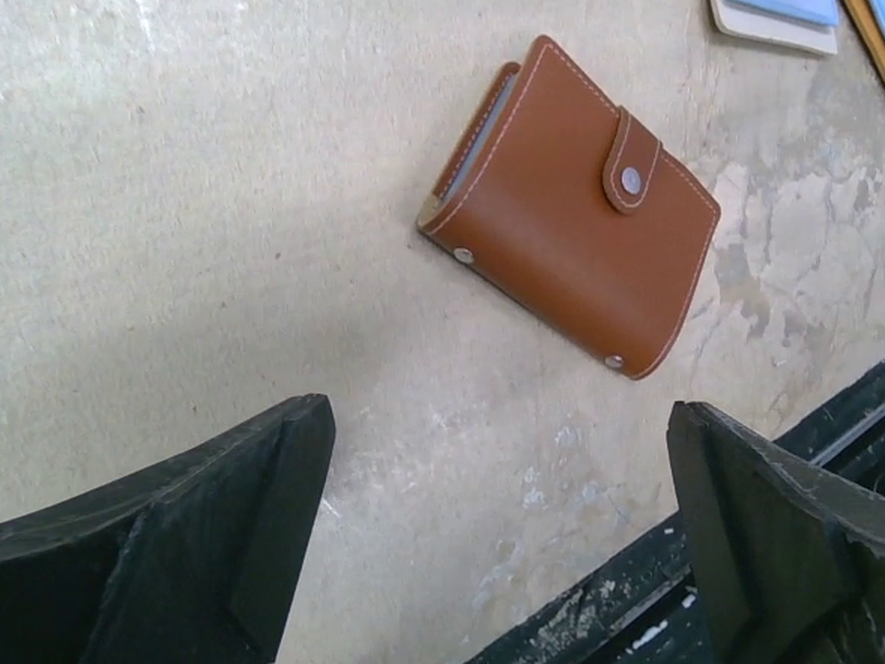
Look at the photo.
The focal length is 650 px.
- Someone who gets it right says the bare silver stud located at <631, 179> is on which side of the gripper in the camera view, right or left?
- Right
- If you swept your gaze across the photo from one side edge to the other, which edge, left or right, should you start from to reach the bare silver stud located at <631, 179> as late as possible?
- Left
